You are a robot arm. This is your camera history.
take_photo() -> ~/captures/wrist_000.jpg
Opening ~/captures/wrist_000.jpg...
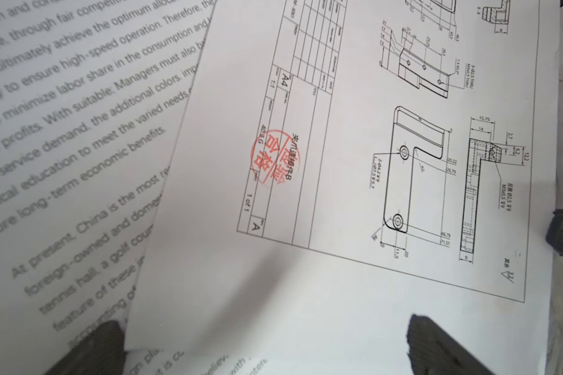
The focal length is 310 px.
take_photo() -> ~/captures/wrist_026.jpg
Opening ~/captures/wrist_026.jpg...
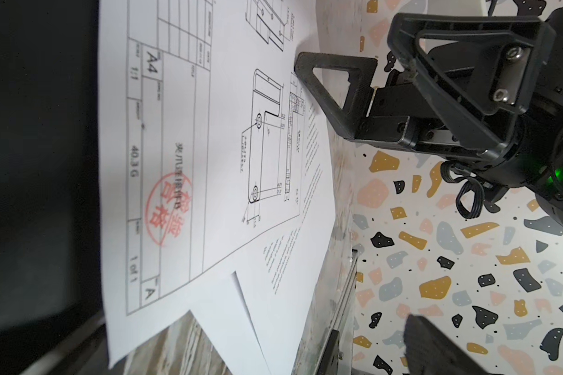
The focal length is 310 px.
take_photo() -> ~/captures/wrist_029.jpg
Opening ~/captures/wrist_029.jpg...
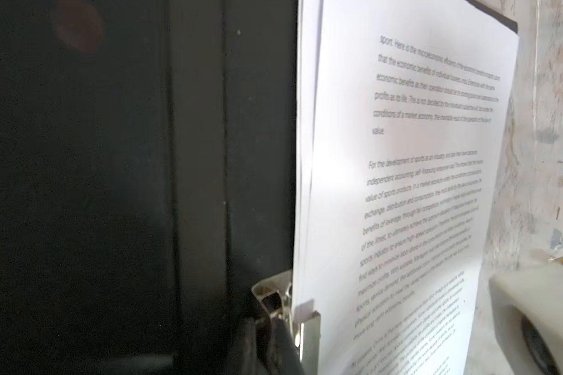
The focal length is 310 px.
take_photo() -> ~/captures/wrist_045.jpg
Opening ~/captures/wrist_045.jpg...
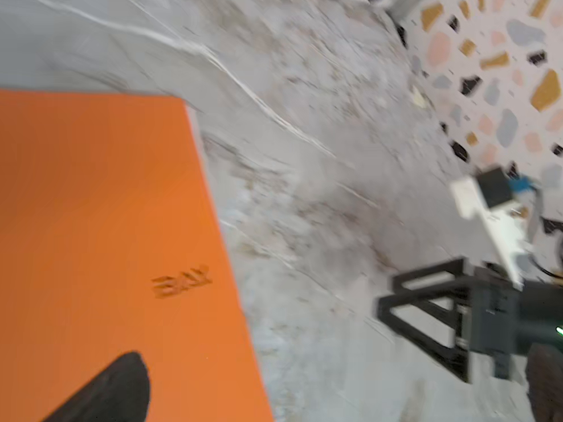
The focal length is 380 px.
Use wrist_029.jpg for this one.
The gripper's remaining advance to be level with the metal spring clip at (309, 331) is 0.5 inches.
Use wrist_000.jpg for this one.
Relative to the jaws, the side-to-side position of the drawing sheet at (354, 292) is 1.7 inches to the right.
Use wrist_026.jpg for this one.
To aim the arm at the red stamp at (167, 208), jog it 1.4 inches to the left and 0.9 inches up.
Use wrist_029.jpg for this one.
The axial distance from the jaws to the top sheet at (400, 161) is 2.5 inches.
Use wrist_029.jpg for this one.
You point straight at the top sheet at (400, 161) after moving 2.5 inches to the right and 1.0 inches up.
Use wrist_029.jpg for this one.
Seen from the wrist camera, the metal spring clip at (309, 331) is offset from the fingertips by 0.7 inches to the right.
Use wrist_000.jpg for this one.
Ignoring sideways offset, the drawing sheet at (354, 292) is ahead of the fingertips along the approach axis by 1.5 inches.
